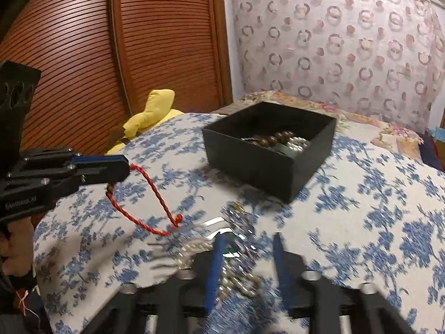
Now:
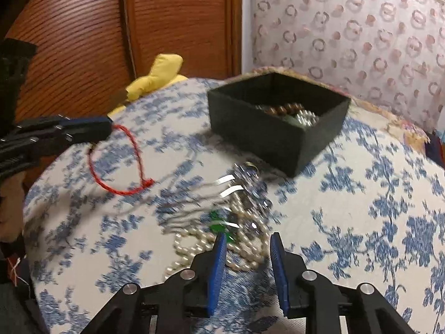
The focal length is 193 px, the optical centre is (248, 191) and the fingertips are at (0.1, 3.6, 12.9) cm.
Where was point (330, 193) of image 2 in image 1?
[325, 213]
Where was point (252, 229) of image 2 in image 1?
[255, 255]
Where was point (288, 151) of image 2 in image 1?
[282, 179]
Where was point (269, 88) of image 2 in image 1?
[259, 118]
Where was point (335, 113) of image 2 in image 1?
[324, 135]
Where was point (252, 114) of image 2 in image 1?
[245, 147]
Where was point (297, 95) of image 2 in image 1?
[286, 122]
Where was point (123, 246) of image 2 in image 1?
[136, 278]
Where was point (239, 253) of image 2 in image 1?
[246, 277]
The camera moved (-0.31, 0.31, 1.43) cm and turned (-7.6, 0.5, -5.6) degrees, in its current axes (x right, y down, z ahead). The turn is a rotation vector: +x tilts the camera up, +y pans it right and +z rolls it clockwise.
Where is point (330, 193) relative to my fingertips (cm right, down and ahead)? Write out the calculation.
In image 1: (325, 213)
Lens distortion: small
Without the rotation = (325, 213) rotated by (7.6, -0.5, 5.6) degrees = (321, 195)
Disparity in x = 321 - 330 = -9 px, too small to triangulate
Depth by eye: about 17.3 cm
Right of the camera: about 7.8 cm
Down from the camera: about 0.2 cm
Offset = (right, down, depth) - fingertips = (7.8, 0.2, 17.3) - (0.1, 3.6, 12.9) = (7.7, -3.4, 4.4) cm
Between the fingers? no
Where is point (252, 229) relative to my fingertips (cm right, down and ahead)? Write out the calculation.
In image 1: (255, 255)
Lens distortion: small
Without the rotation = (255, 255) rotated by (7.6, -0.5, 5.6) degrees = (248, 228)
Disparity in x = 248 - 252 = -4 px, too small to triangulate
Depth by eye: about 14.1 cm
Right of the camera = (x - centre x) * depth / focal length = (252 - 248) * 14.1 / 193 = 0.3 cm
Down from the camera = (y - centre y) * depth / focal length = (229 - 191) * 14.1 / 193 = 2.8 cm
Offset = (right, down, depth) - fingertips = (0.3, 2.8, 14.1) - (0.1, 3.6, 12.9) = (0.2, -0.8, 1.2) cm
Between the fingers? maybe
